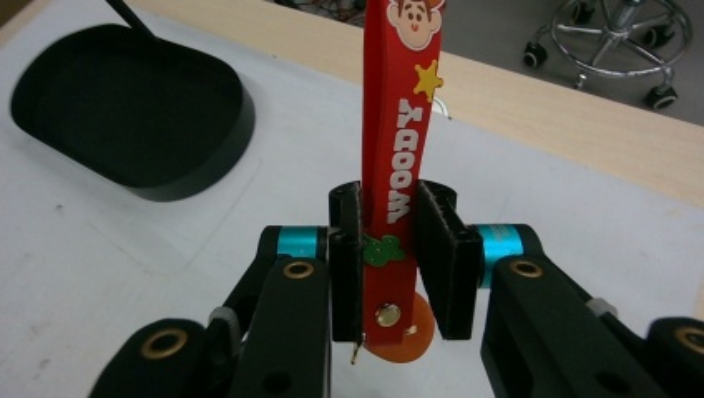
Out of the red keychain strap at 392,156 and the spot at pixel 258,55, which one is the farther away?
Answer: The spot at pixel 258,55
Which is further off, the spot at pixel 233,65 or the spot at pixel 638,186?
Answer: The spot at pixel 233,65
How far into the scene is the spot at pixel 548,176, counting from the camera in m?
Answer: 0.273 m
